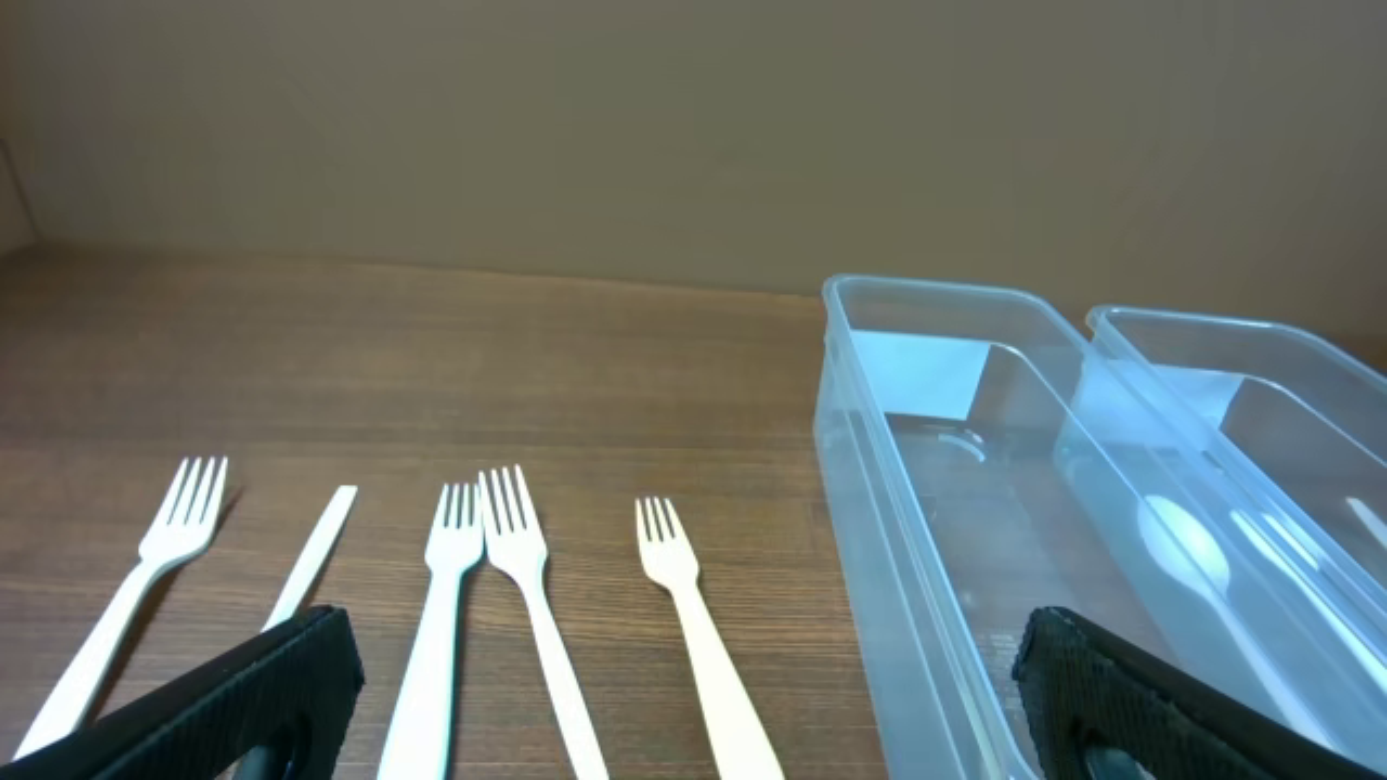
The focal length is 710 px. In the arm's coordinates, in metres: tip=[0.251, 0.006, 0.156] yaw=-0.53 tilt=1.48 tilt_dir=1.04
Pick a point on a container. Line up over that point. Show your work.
Container: pixel (1023, 495)
Going straight down, the gripper lands: below the image
Gap right in the image ≈ 0.207 m
Gap up in the image ≈ 0.254 m
Image right, in the arm's axes = (cos(yaw), sin(yaw)) = (cos(-0.53), sin(-0.53)) = (0.863, -0.506)
Image up, in the arm's axes = (-sin(yaw), cos(yaw)) = (0.506, 0.863)
Move = gap right · image right + gap up · image up = 0.207 · (0.863, -0.506) + 0.254 · (0.506, 0.863) = (0.307, 0.114) m
Goal = tip + move = (0.251, 0.006) + (0.307, 0.114) = (0.558, 0.120) m
Distance to move = √(0.307² + 0.114²) = 0.327 m
Lined up before moving (within 0.02 m)? 0.327 ≥ 0.02, so no
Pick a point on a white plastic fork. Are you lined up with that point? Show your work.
White plastic fork: pixel (176, 542)
Going straight down, the gripper lands: below the image
Gap right in the image ≈ -0.225 m
Gap up in the image ≈ 0.173 m
Image right, in the arm's axes = (cos(yaw), sin(yaw)) = (cos(-0.53), sin(-0.53)) = (0.863, -0.506)
Image up, in the arm's axes = (-sin(yaw), cos(yaw)) = (0.506, 0.863)
Move = gap right · image right + gap up · image up = -0.225 · (0.863, -0.506) + 0.173 · (0.506, 0.863) = (-0.107, 0.263) m
Goal = tip + move = (0.251, 0.006) + (-0.107, 0.263) = (0.144, 0.269) m
Distance to move = √((-0.107)² + 0.263²) = 0.284 m
Lined up (within 0.02 m)? 0.284 ≥ 0.02, so no
